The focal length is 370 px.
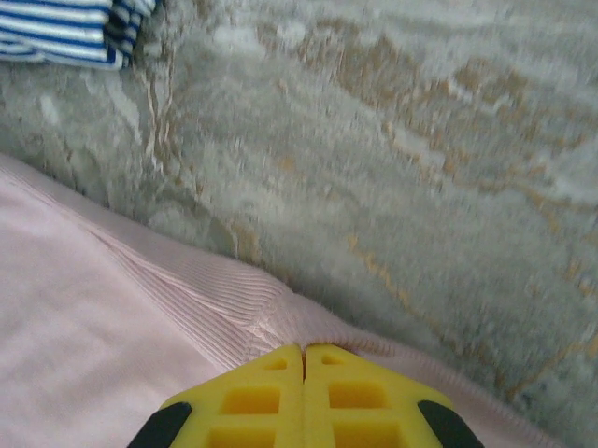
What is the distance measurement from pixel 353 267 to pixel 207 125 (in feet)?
0.343

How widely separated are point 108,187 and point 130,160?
2.1cm

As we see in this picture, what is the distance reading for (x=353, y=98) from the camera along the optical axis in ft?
0.501

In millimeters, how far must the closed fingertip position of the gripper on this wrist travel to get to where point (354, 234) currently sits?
62

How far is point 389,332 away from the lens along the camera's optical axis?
132 mm

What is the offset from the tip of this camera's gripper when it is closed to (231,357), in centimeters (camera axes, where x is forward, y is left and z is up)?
(3.8, 2.6, -1.2)

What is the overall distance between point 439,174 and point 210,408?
10.9cm

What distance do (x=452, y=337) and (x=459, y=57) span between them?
0.337 feet

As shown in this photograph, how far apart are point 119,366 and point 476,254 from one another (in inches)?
6.57

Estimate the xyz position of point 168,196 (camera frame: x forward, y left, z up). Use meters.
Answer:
(0.189, 0.068, 0.015)

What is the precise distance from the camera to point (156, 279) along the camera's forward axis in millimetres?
159

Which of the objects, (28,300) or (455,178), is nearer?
(455,178)

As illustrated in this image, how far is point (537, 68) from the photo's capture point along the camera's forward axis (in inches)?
4.90

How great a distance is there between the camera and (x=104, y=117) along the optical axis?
22.3 centimetres

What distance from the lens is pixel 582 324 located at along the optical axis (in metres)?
0.108

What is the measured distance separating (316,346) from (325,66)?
0.124 meters

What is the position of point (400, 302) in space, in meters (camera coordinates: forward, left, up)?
(0.132, -0.036, -0.028)

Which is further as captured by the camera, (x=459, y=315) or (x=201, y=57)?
(x=201, y=57)

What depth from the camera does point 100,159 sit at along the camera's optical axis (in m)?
0.217

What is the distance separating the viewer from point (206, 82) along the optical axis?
7.48 inches

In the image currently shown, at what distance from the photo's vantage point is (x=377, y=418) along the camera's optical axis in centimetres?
5.9

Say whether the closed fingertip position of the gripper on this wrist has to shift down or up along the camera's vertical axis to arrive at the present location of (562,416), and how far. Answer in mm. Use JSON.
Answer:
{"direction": "down", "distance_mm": 22}

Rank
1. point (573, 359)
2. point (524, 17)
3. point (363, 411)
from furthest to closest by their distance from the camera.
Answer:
point (524, 17) → point (573, 359) → point (363, 411)

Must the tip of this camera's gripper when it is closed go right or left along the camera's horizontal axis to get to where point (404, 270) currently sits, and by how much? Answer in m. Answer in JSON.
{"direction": "right", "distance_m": 0.037}

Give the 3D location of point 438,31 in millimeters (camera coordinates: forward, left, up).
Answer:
(142, -54, 76)

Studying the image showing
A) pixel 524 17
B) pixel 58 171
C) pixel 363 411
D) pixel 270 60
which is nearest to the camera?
pixel 363 411

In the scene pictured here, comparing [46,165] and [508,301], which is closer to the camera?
[508,301]
